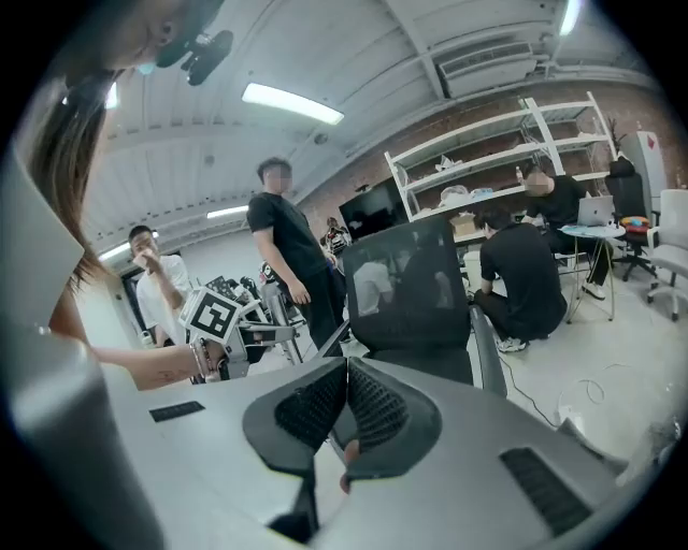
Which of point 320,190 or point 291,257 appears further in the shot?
point 320,190

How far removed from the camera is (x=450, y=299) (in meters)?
0.504

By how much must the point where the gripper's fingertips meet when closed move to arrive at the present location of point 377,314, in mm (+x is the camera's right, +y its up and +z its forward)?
(133, -104, 580)

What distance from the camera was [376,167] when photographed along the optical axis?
2.688 meters

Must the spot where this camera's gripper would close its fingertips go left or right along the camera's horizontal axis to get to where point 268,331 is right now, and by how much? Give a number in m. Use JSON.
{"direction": "left", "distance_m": 0.142}

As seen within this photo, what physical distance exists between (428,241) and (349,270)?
0.364 metres

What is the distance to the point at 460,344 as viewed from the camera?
0.529m

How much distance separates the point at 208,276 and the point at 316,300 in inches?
186.34

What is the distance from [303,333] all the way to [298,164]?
328.8 cm

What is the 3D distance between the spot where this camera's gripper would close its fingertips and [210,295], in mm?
217

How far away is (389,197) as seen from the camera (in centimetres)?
240.4

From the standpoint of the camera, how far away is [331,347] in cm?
62.1

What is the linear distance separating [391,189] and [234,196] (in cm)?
335.0

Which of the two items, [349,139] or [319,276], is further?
[349,139]

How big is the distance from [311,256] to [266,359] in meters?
1.740

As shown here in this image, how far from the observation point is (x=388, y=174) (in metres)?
2.621

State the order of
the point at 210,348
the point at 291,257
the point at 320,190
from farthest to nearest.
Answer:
1. the point at 320,190
2. the point at 291,257
3. the point at 210,348

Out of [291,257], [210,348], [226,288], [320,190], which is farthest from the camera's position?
[320,190]

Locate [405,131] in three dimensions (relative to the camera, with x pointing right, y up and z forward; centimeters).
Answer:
(97.8, 250.7, 214.8)

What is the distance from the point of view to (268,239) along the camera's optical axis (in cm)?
90.0

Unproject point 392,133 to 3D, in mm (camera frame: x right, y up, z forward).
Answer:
(770, 2511, 2238)

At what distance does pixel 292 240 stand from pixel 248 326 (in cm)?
87.0

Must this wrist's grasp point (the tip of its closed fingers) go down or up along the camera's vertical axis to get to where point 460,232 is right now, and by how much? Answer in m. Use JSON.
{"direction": "up", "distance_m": 0.633}

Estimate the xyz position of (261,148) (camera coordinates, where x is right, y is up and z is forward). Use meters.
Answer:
(-1.379, 2.052, 2.006)

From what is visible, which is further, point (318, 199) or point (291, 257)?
point (318, 199)

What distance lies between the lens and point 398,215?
2443 mm

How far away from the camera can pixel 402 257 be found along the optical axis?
2.062 feet
